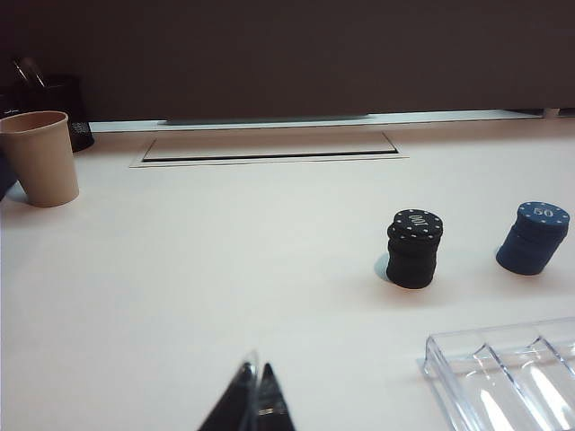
In this image, is point column 136, row 309 over 200 millimetres away from the camera?
(A) No
(B) Yes
Answer:
B
What's the depth of point column 481, row 324 in this frame?
(A) 585 millimetres
(B) 2114 millimetres
(C) 307 millimetres
(D) 1112 millimetres
Answer:
C
Estimate how far from the lens point column 475, row 355 is.
(A) 1080 millimetres
(B) 283 millimetres
(C) 145 millimetres
(D) 552 millimetres
Answer:
B
How far does point column 142, row 116 lie from the point of view of this shot?
(A) 346 millimetres
(B) 681 millimetres
(C) 176 millimetres
Answer:
B
Depth reading at point column 531, row 371?
(A) 66 millimetres
(B) 105 millimetres
(C) 169 millimetres
(D) 271 millimetres
Answer:
D
How far is point column 531, row 371 to point column 142, row 116?
(A) 370 millimetres
(B) 639 millimetres
Answer:
B
If you measured straight from point column 136, row 309 to point column 475, row 355 with a ruler, what would you get?
(A) 85 millimetres
(B) 255 millimetres
(C) 147 millimetres
(D) 49 millimetres
Answer:
B
What's the z-distance of point column 280, row 361 from the camera?
(A) 280 millimetres
(B) 176 millimetres
Answer:
A
